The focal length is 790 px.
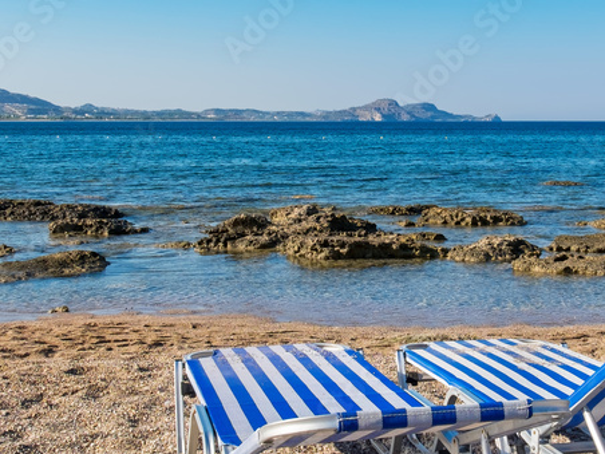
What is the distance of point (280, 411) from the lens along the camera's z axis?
3536mm

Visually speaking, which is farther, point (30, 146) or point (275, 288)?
point (30, 146)

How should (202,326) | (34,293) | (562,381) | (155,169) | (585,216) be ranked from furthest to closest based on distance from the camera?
(155,169) → (585,216) → (34,293) → (202,326) → (562,381)

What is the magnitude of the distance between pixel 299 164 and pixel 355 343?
38.8 m

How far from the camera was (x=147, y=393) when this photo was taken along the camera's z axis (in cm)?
602

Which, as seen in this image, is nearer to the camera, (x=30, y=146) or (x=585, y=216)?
(x=585, y=216)

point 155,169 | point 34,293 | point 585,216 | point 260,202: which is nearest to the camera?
point 34,293

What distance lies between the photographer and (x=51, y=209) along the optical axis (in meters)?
23.0

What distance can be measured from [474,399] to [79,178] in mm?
34359

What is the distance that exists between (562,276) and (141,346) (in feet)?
23.9

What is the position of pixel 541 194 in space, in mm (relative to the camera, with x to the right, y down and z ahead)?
(8783, -1181, 28405)

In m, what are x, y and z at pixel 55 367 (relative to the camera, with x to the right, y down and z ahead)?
(-2.05, 1.18, 6.83)

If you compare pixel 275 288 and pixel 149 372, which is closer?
pixel 149 372

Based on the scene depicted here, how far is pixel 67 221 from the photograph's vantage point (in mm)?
19406

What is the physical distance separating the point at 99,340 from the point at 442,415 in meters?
6.30

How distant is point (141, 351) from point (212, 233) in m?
9.33

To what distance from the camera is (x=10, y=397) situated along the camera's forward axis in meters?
5.90

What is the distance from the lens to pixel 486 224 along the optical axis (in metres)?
19.7

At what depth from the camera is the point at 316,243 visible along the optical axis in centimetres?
1516

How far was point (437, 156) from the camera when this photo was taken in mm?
55065

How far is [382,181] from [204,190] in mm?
8506

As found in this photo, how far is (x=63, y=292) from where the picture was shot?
40.5 feet

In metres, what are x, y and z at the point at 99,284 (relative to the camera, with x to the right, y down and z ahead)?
(-3.21, 0.93, 12.99)
